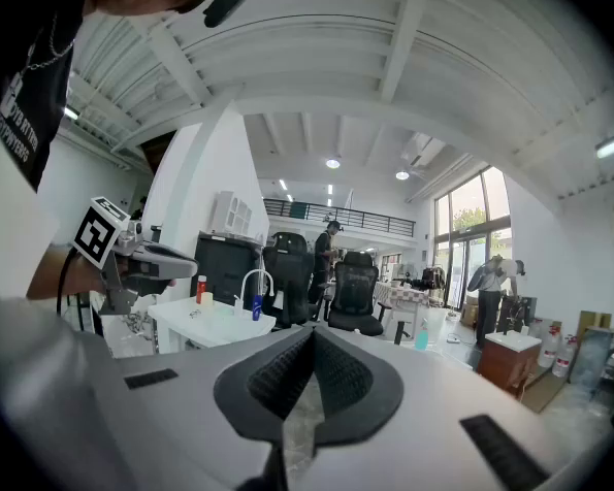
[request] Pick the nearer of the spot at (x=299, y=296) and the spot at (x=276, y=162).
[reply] The spot at (x=299, y=296)
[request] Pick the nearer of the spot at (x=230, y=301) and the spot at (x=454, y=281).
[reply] The spot at (x=230, y=301)
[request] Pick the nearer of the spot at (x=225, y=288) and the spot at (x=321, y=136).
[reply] The spot at (x=225, y=288)
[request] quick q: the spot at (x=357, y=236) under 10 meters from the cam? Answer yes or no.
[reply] Yes
